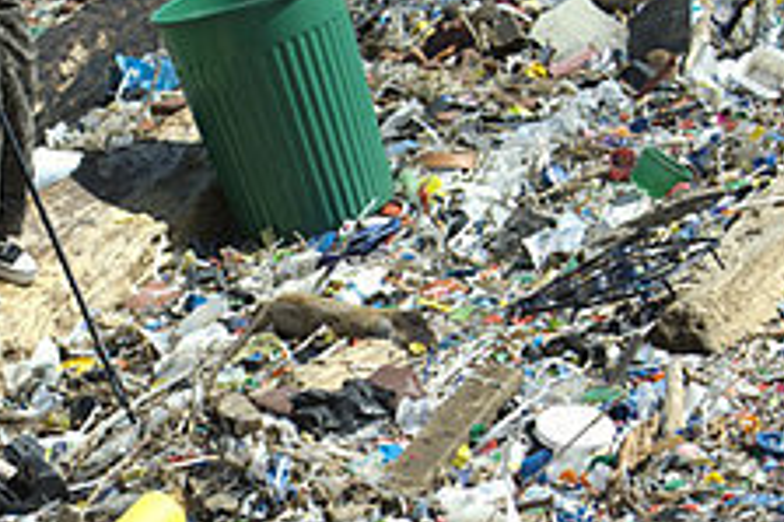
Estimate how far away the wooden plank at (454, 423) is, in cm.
442.6
